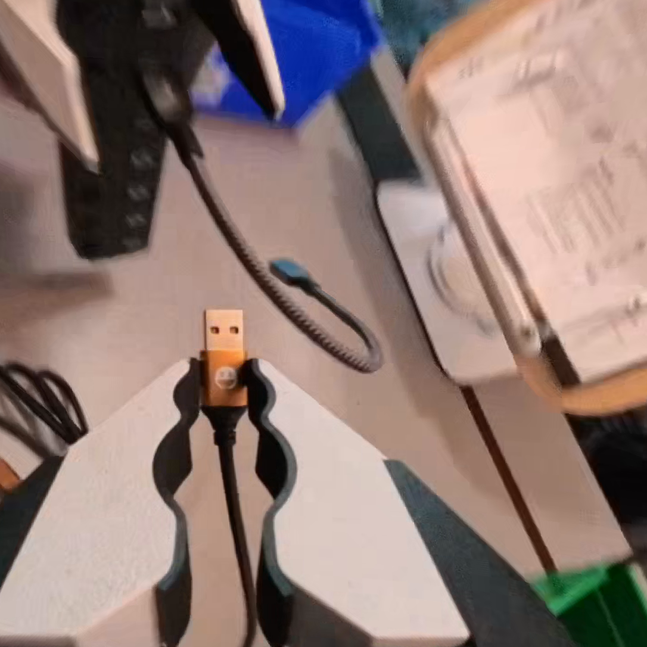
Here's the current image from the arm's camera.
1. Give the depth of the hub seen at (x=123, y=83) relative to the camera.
18.3 cm
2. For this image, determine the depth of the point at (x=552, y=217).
44.2 cm
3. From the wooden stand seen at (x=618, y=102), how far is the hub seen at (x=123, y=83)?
39.1 cm
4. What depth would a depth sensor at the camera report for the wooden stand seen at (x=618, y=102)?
44.5 cm
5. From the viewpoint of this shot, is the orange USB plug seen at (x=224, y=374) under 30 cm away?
yes
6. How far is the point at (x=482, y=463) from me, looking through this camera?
49.6 cm
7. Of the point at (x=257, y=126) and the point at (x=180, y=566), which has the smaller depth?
the point at (x=180, y=566)
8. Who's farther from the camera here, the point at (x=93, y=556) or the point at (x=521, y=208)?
the point at (x=521, y=208)
